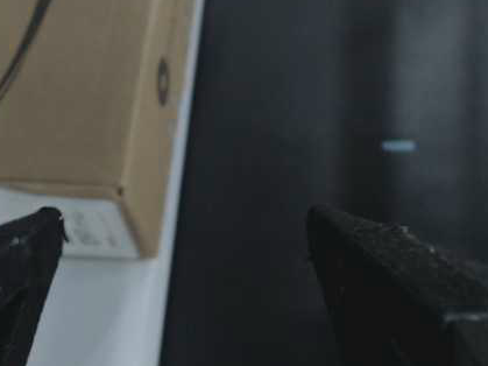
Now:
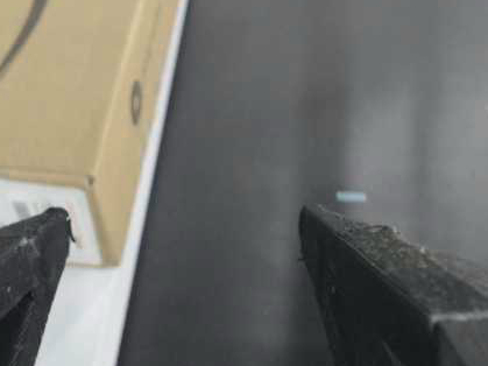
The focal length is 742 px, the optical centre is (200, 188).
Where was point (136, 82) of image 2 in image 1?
[162, 58]
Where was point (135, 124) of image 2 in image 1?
[163, 105]
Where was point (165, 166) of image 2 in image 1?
[200, 126]
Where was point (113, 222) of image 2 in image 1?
[148, 219]
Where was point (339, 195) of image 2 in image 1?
[385, 144]
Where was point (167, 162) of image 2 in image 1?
[201, 122]
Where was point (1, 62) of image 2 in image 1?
[15, 54]
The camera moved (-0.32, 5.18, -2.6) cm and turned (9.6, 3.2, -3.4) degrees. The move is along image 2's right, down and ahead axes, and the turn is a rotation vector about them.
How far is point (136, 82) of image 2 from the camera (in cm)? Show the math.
Match in image 1: (162, 58)
Lens distortion: small
Without the rotation = (162, 58) rotated by (-9.6, -3.2, 3.4) degrees = (125, 180)
Shift in y = 180 - 82 = 98 px
Pixels from centre = 180 - 188 = -8 px
Depth = (focal length * move down - pixels from centre * move ahead) / shift = (742 * 5.18 - (-8) * (-2.6)) / 98 = (3843.56 - 20.8) / 98 = 3822.76 / 98 = 39.0 cm
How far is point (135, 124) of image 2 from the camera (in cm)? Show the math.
Match in image 1: (163, 105)
Lens distortion: small
Without the rotation = (163, 105) rotated by (-9.6, -3.2, 3.4) degrees = (123, 226)
Shift in y = 226 - 124 = 102 px
Pixels from centre = 226 - 188 = 38 px
Depth = (focal length * move down - pixels from centre * move ahead) / shift = (742 * 5.18 - 38 * (-2.6)) / 102 = (3843.56 - (-98.8)) / 102 = 3942.36 / 102 = 38.7 cm
